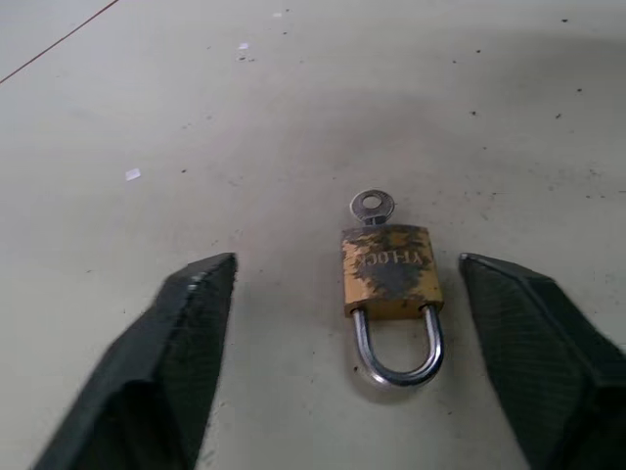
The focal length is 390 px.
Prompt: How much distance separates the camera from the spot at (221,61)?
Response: About 17.2 centimeters.

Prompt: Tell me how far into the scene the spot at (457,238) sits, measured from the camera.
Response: About 10.8 centimeters.

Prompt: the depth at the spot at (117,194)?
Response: About 12.7 centimeters.

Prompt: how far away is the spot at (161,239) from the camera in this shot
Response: About 11.4 centimeters.

